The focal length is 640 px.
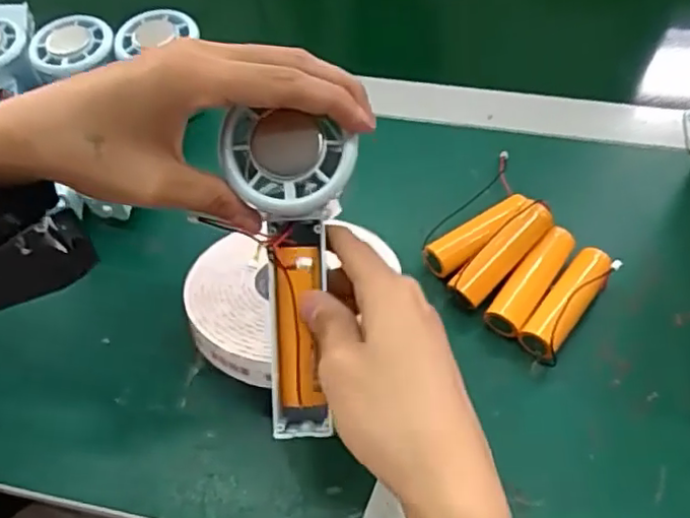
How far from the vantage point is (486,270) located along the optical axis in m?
0.37

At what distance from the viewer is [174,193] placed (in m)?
0.26

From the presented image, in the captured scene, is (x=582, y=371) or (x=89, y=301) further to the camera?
(x=89, y=301)

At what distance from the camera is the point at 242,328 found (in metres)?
0.33

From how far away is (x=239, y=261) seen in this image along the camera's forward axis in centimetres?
36.3

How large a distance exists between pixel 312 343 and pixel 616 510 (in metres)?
0.18

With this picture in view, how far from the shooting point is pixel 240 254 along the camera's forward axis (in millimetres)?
366

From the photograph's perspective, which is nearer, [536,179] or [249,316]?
[249,316]

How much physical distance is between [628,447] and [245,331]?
0.685 ft

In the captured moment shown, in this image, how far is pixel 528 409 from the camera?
346mm

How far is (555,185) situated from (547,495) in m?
0.21

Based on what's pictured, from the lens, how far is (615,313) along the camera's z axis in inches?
14.72

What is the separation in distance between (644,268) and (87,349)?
0.34 meters

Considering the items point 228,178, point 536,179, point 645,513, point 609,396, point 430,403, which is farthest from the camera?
point 536,179

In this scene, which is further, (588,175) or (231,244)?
(588,175)

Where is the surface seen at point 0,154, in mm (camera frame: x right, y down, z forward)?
(-135, -41, 250)

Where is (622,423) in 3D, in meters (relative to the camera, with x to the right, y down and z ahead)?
(0.148, 0.087, 0.339)

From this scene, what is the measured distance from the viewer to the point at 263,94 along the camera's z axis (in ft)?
0.80

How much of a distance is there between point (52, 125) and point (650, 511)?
32.5cm

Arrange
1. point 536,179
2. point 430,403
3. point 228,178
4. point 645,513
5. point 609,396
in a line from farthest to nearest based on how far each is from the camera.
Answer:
point 536,179 > point 609,396 > point 645,513 > point 228,178 > point 430,403

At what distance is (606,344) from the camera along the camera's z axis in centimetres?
36.4

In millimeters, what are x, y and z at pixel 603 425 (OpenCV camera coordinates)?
(138, 88, 339)

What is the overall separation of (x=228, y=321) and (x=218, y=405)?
0.06 meters
